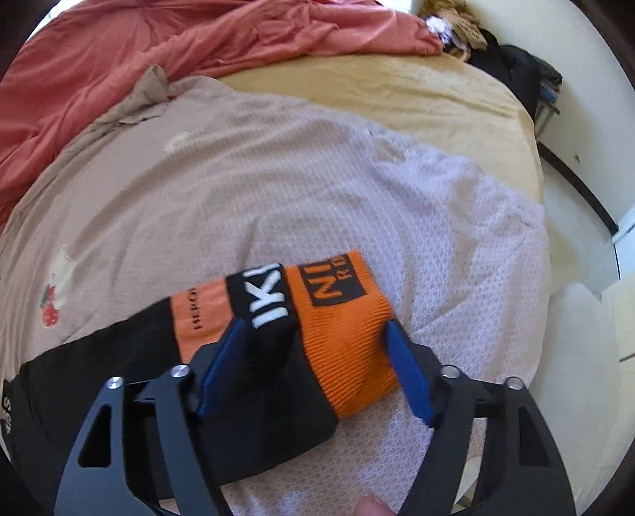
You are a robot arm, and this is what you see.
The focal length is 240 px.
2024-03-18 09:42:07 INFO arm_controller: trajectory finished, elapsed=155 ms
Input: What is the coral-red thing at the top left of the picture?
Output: A piece of fabric.
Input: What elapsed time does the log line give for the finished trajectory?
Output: The log line gives an elapsed time of 155 ms.
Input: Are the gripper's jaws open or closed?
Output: Open.
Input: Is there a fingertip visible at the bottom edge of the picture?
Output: Yes, there is.
Input: Work out how much farther the spot at pixel (x=306, y=135) lies from the camera than the white waffle sheet at (x=436, y=222) does. Reply in plain English.
Output: Behind the white waffle sheet at (x=436, y=222), at a greater camera distance, sits the spot at pixel (x=306, y=135), by 40 mm.
